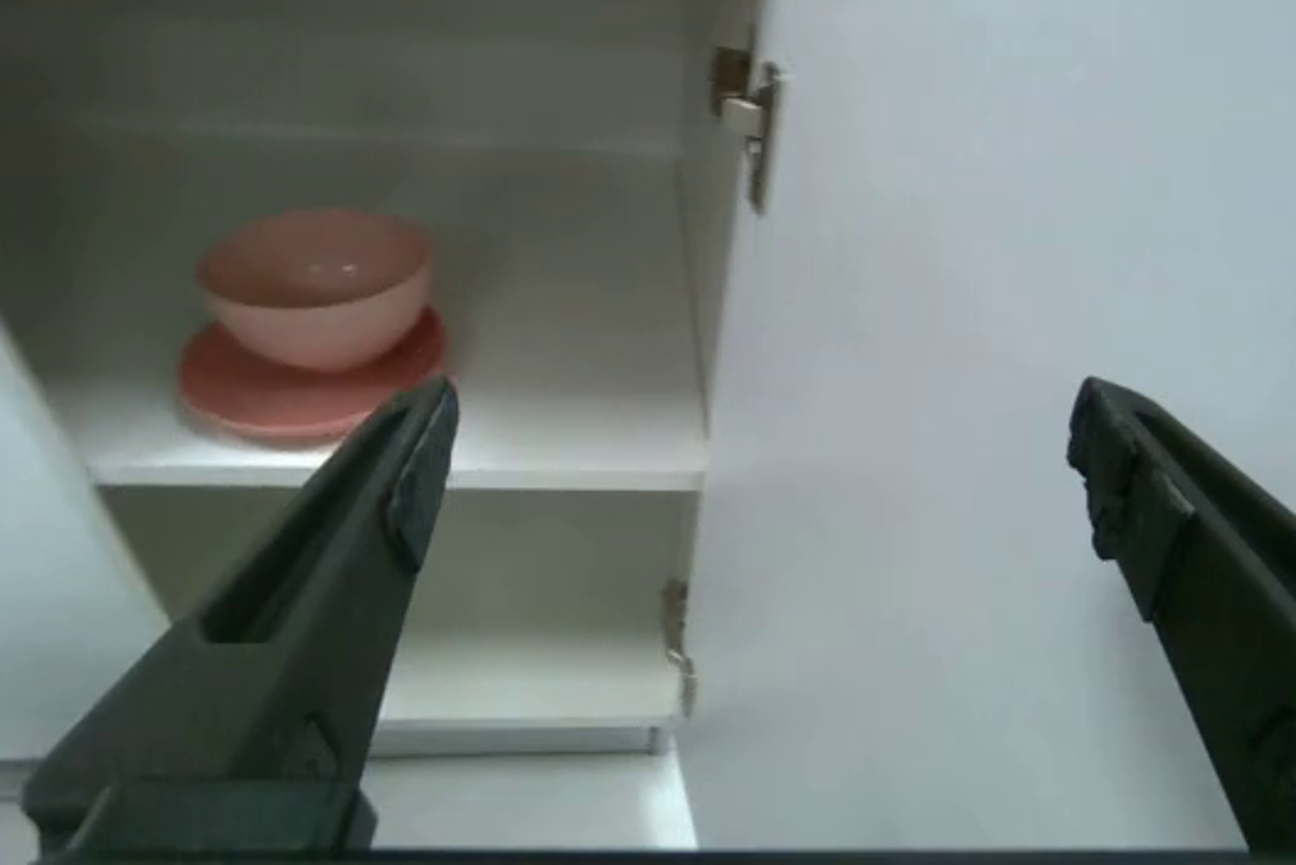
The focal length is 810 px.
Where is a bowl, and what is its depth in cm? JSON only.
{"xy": [314, 277], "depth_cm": 56.0}
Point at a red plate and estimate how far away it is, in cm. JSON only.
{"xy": [277, 405], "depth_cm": 49.7}
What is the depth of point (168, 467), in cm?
47.6
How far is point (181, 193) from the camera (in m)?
0.677
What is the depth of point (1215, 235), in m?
0.144
